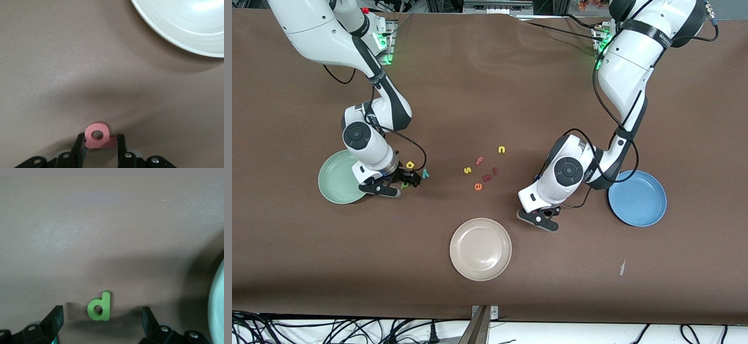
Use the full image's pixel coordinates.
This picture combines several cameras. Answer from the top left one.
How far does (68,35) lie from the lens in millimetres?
160

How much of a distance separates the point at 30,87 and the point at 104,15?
10.7 centimetres

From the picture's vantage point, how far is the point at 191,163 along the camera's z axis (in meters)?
0.171

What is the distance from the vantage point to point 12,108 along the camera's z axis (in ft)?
0.501

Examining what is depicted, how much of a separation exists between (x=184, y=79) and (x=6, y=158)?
0.203 meters

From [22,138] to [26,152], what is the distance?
0.049ft

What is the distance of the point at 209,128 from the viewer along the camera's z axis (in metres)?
0.174

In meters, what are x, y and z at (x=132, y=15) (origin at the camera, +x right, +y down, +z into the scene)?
(0.022, -0.074, 0.168)

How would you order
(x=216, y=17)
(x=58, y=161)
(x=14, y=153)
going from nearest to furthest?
(x=58, y=161) → (x=14, y=153) → (x=216, y=17)

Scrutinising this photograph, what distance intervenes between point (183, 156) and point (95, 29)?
167 millimetres

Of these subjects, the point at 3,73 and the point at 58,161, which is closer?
the point at 58,161

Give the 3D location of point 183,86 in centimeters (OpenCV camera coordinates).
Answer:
(7.9, 0.2, 17.2)

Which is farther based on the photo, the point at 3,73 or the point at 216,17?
the point at 216,17

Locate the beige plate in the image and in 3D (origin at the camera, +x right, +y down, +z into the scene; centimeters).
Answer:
[173, 22], at (6.7, -6.6, 16.8)

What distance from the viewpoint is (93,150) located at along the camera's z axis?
0.162 m

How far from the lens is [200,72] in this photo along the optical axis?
0.175 metres

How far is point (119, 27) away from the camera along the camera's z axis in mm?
165

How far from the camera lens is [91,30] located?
0.532ft
